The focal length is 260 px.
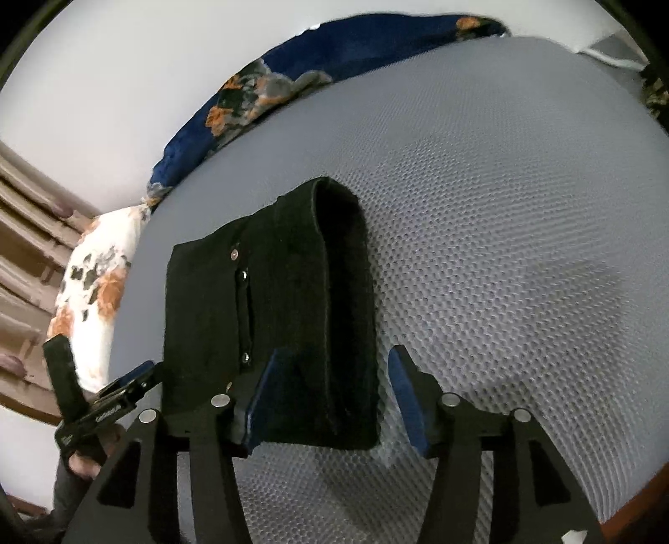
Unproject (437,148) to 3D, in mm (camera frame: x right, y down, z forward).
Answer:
(101, -131, 212)

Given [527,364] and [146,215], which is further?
[146,215]

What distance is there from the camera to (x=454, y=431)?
0.060 metres

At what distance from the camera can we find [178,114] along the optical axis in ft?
1.607

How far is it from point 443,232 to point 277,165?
0.262m

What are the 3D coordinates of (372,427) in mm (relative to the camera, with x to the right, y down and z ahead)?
(24, 90, 142)

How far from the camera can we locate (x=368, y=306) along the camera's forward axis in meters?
0.173

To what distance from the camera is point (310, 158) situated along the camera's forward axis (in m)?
0.305

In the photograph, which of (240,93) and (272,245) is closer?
(272,245)

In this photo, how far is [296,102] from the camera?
419 millimetres

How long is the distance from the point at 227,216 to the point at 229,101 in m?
0.305

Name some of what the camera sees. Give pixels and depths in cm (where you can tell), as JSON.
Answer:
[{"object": "white floral pillow", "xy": [92, 285]}, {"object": "pants", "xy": [284, 317], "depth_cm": 16.4}]

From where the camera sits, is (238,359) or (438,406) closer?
(438,406)

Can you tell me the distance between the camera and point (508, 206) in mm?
159

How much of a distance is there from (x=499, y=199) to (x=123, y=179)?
1071 millimetres

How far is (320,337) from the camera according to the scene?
145 millimetres

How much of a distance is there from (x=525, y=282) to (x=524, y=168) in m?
0.108

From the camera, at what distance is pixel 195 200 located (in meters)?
0.458
